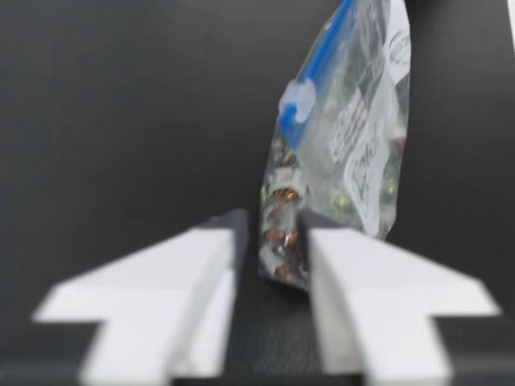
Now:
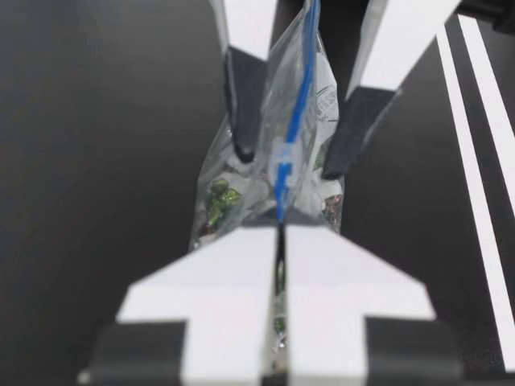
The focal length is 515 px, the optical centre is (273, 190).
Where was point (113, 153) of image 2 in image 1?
[194, 93]
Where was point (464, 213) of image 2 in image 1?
out of view
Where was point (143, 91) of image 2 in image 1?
[223, 39]
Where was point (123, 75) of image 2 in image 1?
[205, 23]
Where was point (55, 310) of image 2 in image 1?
[143, 224]
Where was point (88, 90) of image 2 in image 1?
[173, 36]
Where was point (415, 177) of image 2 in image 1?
[474, 130]
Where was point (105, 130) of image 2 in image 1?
[188, 72]
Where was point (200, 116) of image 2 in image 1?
[274, 64]
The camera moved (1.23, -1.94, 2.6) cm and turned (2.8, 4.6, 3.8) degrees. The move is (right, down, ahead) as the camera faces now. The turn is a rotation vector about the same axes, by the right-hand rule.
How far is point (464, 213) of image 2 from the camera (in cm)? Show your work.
Same point in image 1: out of view, so can't triangulate
Depth ≈ 26.3 cm
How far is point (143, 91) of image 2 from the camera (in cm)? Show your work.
Same point in image 1: (223, 39)
Lens distortion: small
Without the rotation = (223, 39) rotated by (-2.8, -4.6, -3.8) degrees = (173, 69)
Parallax in x = 173 − 143 = 30 px
Pixels from centre = 173 − 273 = -100 px
Depth = (focal length × move right − pixels from centre × move ahead) / parallax = (515 × 1.23 − (-100) × 2.6) / 30 = (633.45 − (-260)) / 30 = 893.45 / 30 = 29.8 cm
